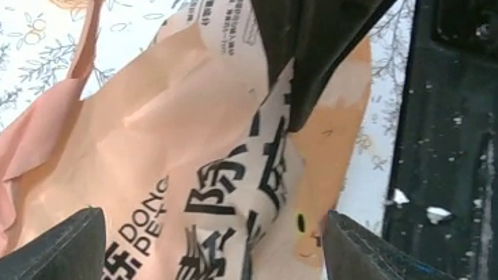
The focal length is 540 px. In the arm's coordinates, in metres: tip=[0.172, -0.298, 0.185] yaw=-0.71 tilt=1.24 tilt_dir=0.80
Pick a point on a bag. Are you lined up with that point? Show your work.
Bag: pixel (189, 277)
Going straight down, the gripper lands at: (210, 230)
Gap right in the picture ≈ -0.005 m
Gap up in the picture ≈ -0.014 m
Picture right, in the arm's axes = (cos(yaw), sin(yaw)) = (cos(-0.71), sin(-0.71)) = (0.758, -0.652)
Picture up, in the arm's axes = (-sin(yaw), cos(yaw)) = (0.652, 0.758)
Move = gap right × picture right + gap up × picture up = -0.005 × (0.758, -0.652) + (-0.014) × (0.652, 0.758) = (-0.013, -0.007) m
New position = tip + move = (0.172, -0.298) + (-0.013, -0.007) = (0.159, -0.305) m
Length of the move = √((-0.013)² + (-0.007)²) = 0.015 m
Lined up (within 0.02 m)? 0.015 < 0.02, so yes
